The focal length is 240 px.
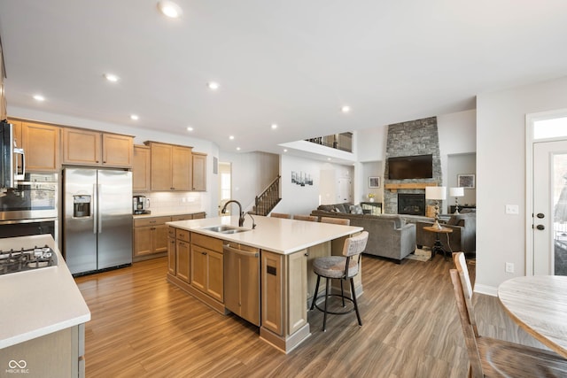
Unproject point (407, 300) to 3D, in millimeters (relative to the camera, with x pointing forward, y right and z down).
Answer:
(3152, 1608, 1452)

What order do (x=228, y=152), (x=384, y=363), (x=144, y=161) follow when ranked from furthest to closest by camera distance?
(x=228, y=152)
(x=144, y=161)
(x=384, y=363)

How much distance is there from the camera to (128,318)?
271 centimetres

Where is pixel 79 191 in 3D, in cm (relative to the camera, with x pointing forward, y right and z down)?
(397, -334, 4)

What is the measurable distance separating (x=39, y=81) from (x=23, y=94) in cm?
73

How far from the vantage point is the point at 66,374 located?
3.22ft

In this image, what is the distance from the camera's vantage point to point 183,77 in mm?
2805

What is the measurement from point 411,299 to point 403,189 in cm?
737

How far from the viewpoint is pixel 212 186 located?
658 centimetres

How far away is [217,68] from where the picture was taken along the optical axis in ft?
8.57

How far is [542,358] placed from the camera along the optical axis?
51.9 inches

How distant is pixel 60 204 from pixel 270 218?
3431 millimetres

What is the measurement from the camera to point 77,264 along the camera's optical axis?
393cm

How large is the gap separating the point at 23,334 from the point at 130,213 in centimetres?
407

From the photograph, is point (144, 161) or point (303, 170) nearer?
point (144, 161)

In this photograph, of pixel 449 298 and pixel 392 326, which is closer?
pixel 392 326

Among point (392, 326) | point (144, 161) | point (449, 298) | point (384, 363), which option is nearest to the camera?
point (384, 363)

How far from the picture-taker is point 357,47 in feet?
7.23

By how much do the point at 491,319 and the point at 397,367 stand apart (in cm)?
156

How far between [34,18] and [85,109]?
2398 mm

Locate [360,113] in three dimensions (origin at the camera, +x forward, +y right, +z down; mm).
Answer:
(4195, 1327, -1304)

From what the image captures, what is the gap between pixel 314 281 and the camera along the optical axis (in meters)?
3.11

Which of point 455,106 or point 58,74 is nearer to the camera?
point 58,74
